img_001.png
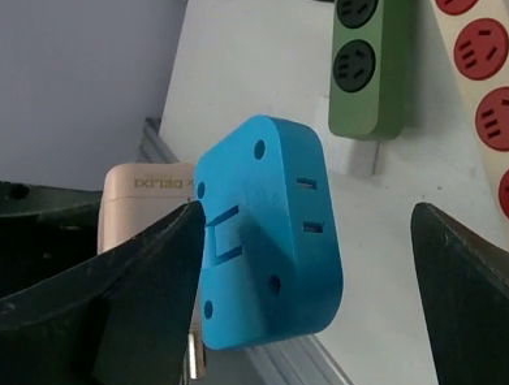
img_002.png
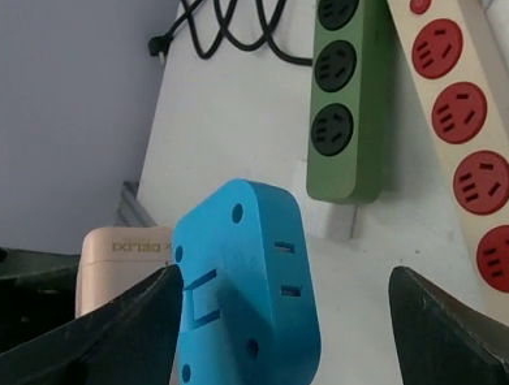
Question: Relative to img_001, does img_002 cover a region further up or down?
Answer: up

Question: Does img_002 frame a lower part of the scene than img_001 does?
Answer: no

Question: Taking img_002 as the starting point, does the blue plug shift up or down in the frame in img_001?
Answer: up

